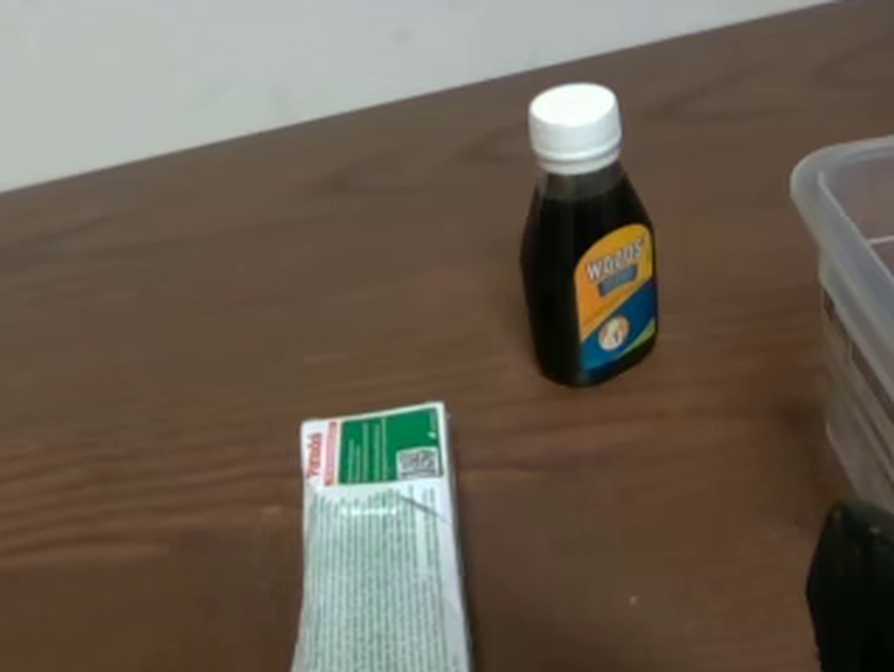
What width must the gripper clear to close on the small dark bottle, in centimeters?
4.4
